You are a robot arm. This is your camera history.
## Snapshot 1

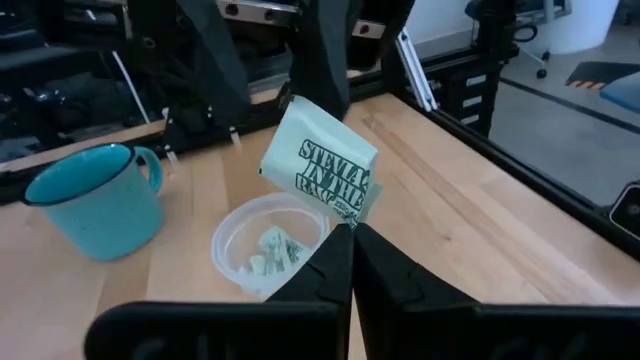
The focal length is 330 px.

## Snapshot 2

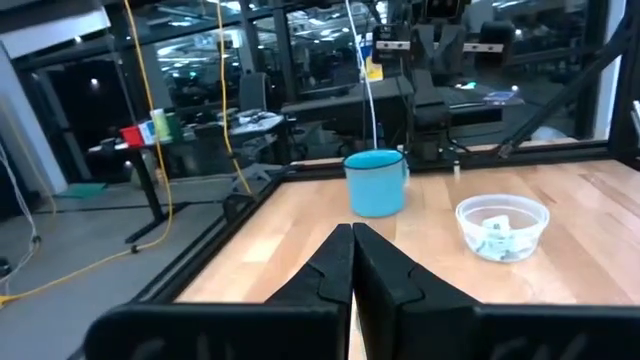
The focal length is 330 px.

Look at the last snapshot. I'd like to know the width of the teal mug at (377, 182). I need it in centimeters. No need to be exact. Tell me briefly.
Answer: The teal mug at (377, 182): about 10 centimeters.
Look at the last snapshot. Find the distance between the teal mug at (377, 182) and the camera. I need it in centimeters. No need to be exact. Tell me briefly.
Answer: Estimated at 54 centimeters.
